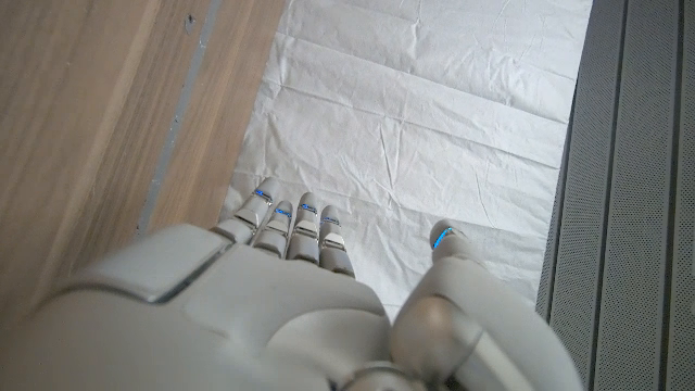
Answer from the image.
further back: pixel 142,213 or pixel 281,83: pixel 281,83
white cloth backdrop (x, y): 436,120
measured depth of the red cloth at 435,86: not in this picture
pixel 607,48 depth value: 129.7 cm
